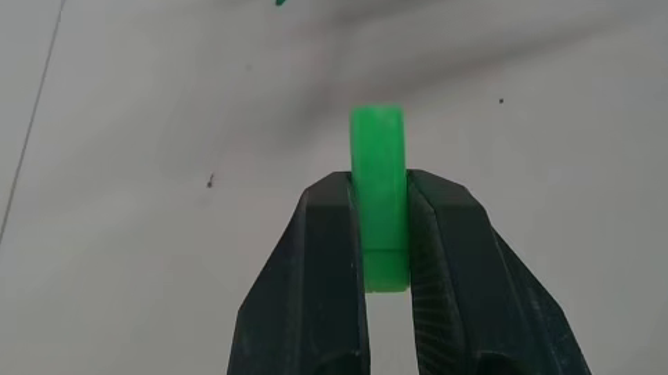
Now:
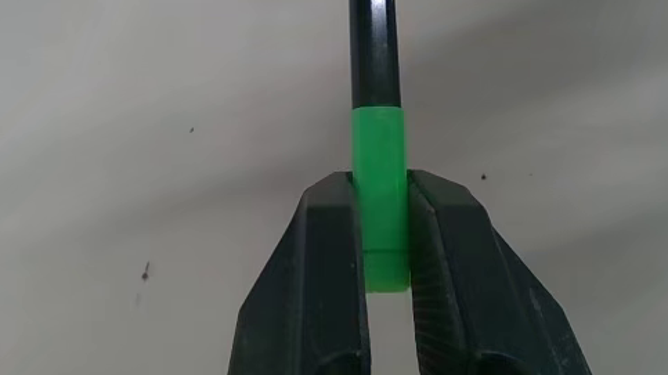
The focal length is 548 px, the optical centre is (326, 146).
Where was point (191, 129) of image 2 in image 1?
[245, 69]
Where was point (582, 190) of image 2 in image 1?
[583, 114]
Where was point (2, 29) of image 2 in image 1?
out of view
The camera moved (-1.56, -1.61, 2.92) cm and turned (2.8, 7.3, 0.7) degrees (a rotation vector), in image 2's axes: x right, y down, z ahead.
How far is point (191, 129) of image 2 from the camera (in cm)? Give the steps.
Match in image 1: (245, 69)
Lens distortion: small
Corrected for the turn = (245, 69) rotated by (-2.8, -7.3, -0.7) degrees = (172, 96)
Disparity in y = 96 − 129 = -33 px
Pixels from centre = 96 − 146 = -50 px
Depth = (focal length × move down − pixels from centre × move ahead) / disparity = (548 × (-1.61) − (-50) × 2.92) / (-33) = (-882.28 − (-146)) / (-33) = -736.28 / (-33) = 22.3 cm
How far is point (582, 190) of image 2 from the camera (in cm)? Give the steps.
Match in image 1: (583, 114)
Lens distortion: small
Corrected for the turn = (583, 114) rotated by (-2.8, -7.3, -0.7) degrees = (502, 139)
Disparity in x = 502 − 582 = -80 px
Pixels from centre = 502 − 326 = 176 px
Depth = (focal length × move right − pixels from centre × move ahead) / disparity = (548 × (-1.56) − 176 × 2.92) / (-80) = (-854.88 − 513.92) / (-80) = -1368.8 / (-80) = 17.1 cm
